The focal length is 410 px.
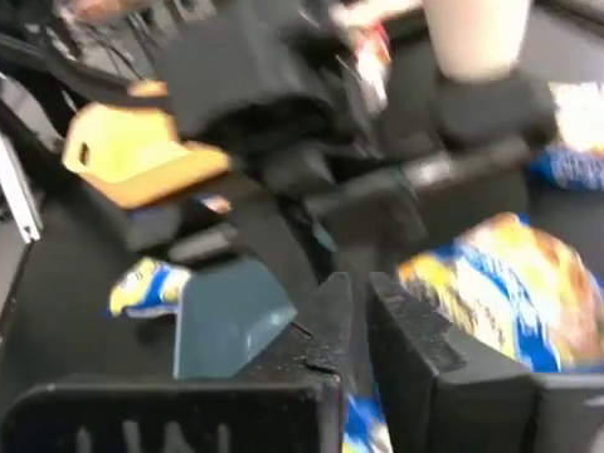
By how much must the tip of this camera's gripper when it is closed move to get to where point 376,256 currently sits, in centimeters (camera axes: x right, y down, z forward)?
(1.2, -0.6, 4.9)

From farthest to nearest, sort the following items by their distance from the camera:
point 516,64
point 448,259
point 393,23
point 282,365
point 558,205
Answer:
1. point 393,23
2. point 516,64
3. point 558,205
4. point 448,259
5. point 282,365

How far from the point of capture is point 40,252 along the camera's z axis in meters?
0.500

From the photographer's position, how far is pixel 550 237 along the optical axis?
309 millimetres

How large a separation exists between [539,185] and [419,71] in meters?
0.249

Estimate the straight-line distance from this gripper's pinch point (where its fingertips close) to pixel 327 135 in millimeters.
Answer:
74

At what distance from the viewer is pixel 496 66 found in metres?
0.452

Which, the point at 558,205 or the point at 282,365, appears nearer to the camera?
the point at 282,365

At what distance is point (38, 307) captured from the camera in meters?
0.435

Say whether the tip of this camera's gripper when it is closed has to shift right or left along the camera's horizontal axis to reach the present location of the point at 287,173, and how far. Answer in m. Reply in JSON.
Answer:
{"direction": "left", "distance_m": 0.022}

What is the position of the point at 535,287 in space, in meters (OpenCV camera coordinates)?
(0.147, 0.038, 0.248)

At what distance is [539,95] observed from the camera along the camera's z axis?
135mm

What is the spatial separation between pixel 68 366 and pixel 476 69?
514mm

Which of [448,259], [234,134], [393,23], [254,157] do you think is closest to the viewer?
[234,134]

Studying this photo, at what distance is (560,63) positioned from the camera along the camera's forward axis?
0.445 m

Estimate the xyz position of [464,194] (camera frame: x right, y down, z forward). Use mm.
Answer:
(148, -29, 363)

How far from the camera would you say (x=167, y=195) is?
1.628 ft

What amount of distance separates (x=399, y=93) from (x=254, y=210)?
393 mm

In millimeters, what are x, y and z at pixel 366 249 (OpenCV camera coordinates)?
(25, 9, 155)

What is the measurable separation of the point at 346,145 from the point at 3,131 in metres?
0.541

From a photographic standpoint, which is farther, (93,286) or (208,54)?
(93,286)

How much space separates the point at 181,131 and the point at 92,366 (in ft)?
1.017

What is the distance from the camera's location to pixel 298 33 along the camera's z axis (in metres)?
0.120

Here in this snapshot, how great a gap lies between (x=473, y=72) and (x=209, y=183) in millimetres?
335

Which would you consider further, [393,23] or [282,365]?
[393,23]

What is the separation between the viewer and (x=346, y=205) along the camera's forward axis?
0.491 feet

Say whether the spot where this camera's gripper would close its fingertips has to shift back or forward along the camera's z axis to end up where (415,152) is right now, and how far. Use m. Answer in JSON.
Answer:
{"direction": "forward", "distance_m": 0.050}
